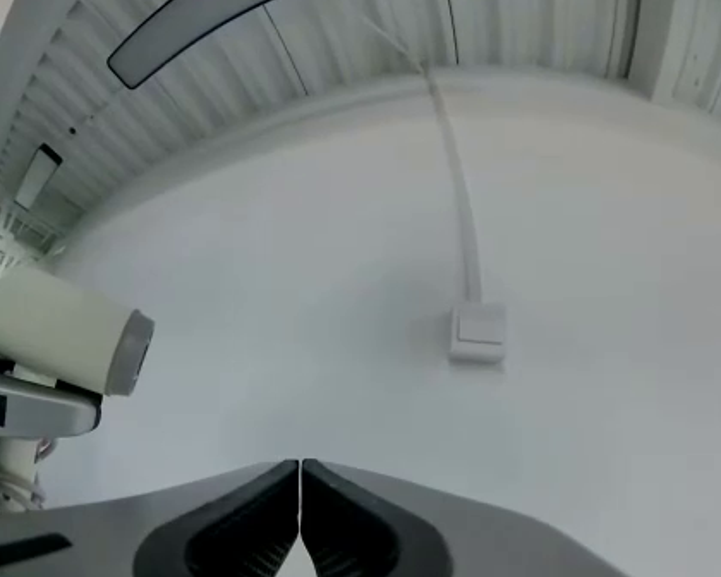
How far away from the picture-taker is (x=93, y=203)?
1850 mm

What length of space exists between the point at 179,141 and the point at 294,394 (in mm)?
1931

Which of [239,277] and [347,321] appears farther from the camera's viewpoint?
[239,277]

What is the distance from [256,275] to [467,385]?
20.04 inches

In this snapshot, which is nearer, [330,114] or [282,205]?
[282,205]

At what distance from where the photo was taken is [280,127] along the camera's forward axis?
1.048 meters

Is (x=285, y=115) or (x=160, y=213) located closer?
(x=160, y=213)

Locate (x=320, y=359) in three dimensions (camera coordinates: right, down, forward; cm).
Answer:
(-7.1, 12.8, 45.2)

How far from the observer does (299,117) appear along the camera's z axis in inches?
41.55

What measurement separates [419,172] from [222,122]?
1.401 metres

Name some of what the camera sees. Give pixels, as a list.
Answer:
- hair dryer (62, 330)

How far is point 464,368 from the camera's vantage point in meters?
0.396

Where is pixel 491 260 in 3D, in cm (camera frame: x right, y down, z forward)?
(24.8, -5.8, 49.0)

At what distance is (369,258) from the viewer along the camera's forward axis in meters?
0.549

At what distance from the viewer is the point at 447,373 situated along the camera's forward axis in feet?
1.303

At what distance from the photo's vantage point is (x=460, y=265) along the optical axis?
0.496 m

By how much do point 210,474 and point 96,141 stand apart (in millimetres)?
2476

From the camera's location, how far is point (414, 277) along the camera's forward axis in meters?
0.503
